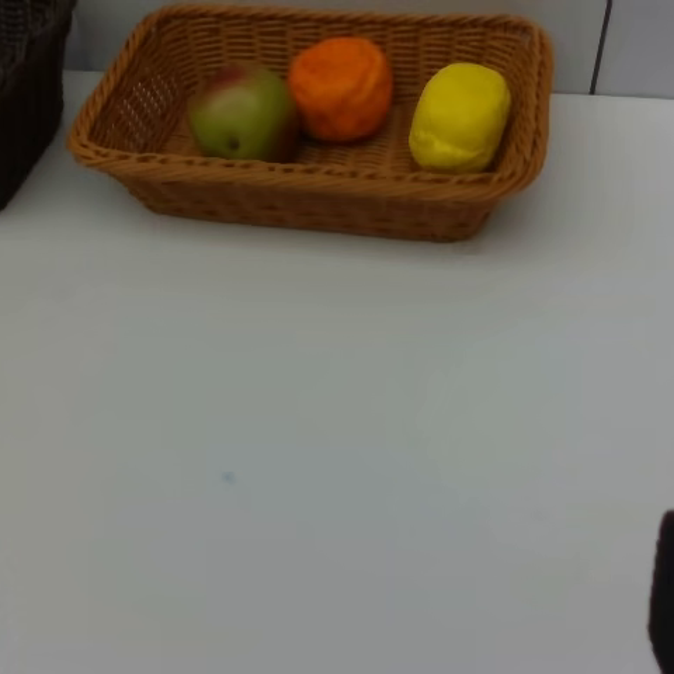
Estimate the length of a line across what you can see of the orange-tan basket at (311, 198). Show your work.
Actual span: about 29.8 cm
Edge pixels: (78, 113), (548, 132)
Apparent span = sqrt((548 - 78)^2 + (132 - 113)^2) = 470 px
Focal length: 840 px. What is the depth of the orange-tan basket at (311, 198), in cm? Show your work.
Depth = focal length * actual span / apparent span = 840 * 29.8 / 470 = 53.3 cm
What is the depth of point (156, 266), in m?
0.560
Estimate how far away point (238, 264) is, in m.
0.554
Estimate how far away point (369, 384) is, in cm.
47.7
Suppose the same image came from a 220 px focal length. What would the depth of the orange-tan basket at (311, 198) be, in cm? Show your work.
Depth = focal length * actual span / apparent span = 220 * 29.8 / 470 = 13.9 cm
